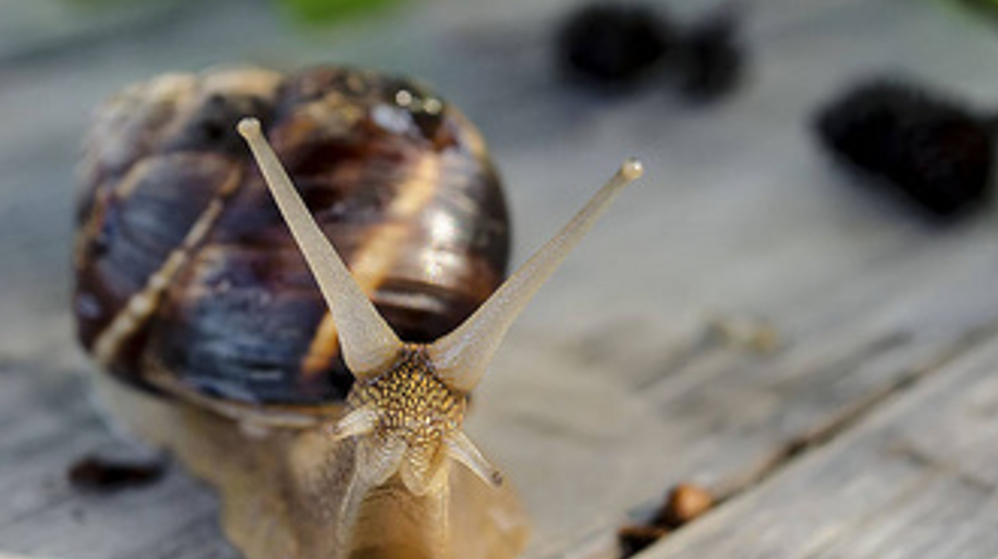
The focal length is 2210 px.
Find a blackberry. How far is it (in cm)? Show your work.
Position in the image: (914, 143)
Endpoints: (824, 107), (993, 176)
Apparent span = sqrt((993 - 824)^2 + (176 - 107)^2) = 183 px
Real span ≈ 2.0 cm
Distance = focal length * real span / apparent span = 2210 * 2.0 / 183 = 24.2 cm
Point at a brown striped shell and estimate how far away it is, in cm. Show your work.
Position in the image: (234, 246)
Endpoints: (77, 270), (497, 182)
Apparent span = sqrt((497 - 77)^2 + (270 - 182)^2) = 429 px
Real span ≈ 3.8 cm
Distance = focal length * real span / apparent span = 2210 * 3.8 / 429 = 19.6 cm
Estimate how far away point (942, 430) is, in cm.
20.1
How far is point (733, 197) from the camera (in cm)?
25.4
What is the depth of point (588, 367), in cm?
21.7
